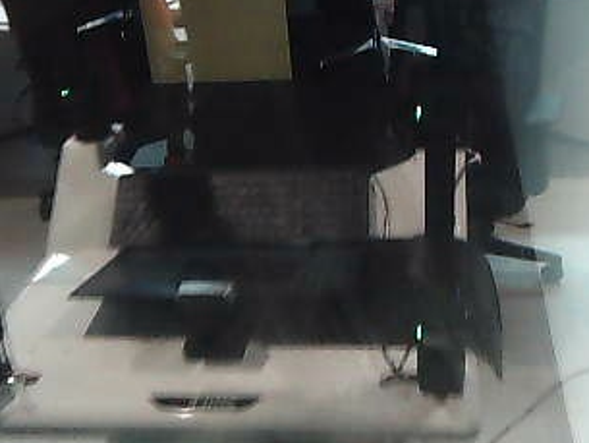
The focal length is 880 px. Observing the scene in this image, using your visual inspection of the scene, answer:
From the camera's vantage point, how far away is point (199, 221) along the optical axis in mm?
1504

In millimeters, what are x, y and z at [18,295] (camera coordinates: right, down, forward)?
(-442, 118, 1417)

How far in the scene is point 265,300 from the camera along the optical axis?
124.1cm

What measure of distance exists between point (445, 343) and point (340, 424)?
0.602 feet

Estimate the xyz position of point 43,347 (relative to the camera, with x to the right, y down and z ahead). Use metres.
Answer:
(-0.363, 0.182, 1.277)

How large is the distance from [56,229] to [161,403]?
515 millimetres

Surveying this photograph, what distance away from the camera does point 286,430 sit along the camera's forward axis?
1082 mm

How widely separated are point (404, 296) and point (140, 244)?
492 mm

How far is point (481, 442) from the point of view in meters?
1.065

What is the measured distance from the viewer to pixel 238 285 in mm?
1258

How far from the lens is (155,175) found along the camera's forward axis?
5.086ft

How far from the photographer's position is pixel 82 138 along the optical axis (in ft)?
5.442

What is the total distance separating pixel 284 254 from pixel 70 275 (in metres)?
0.362

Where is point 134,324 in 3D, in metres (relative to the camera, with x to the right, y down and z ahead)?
(-0.240, 0.154, 1.316)

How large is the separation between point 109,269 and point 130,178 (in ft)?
0.678

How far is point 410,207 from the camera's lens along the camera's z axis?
1.478 m

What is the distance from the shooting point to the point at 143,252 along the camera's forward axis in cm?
145.5

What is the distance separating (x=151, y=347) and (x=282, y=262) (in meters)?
0.246
